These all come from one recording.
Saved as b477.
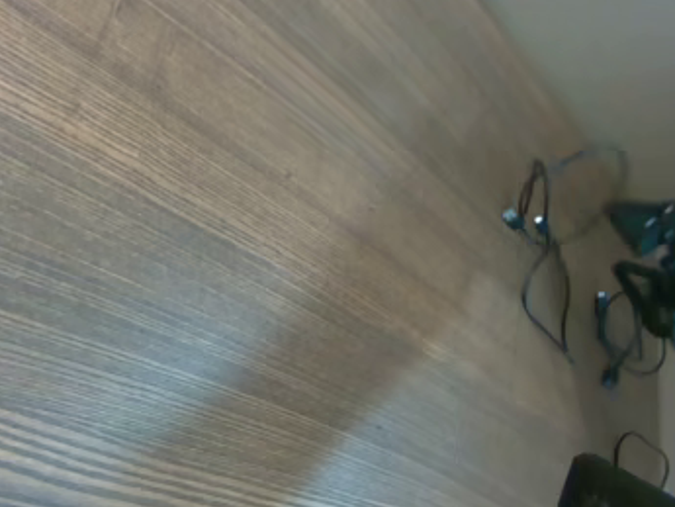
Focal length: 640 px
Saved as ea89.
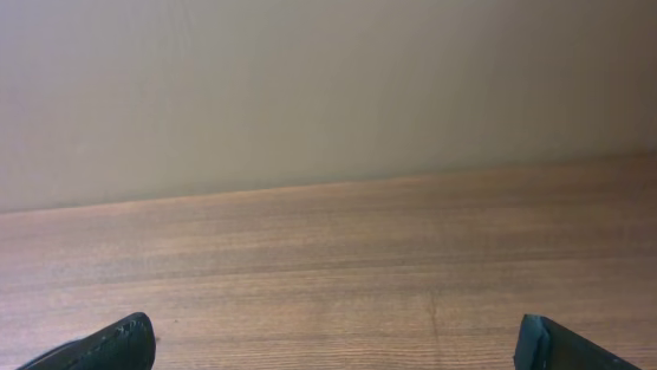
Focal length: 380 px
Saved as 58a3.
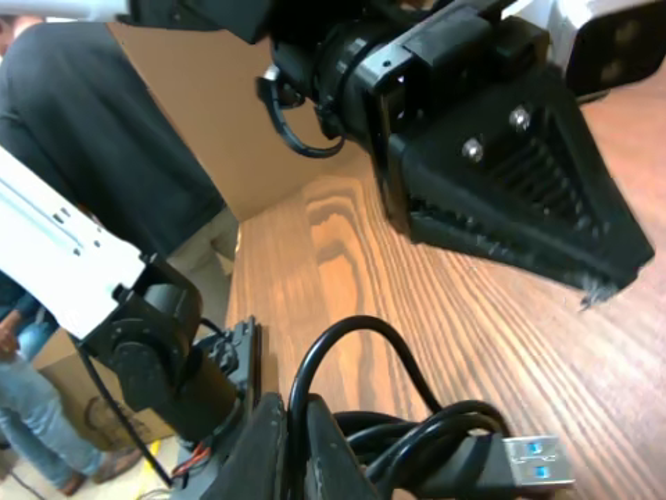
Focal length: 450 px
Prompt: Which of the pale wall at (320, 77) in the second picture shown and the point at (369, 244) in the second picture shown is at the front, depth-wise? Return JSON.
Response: {"value": "point at (369, 244) in the second picture shown"}

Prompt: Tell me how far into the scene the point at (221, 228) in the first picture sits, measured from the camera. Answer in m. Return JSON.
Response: {"value_m": 0.360}

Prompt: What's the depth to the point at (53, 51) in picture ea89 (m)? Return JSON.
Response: {"value_m": 0.584}

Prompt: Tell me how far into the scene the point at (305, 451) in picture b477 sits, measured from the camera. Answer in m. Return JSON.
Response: {"value_m": 0.390}

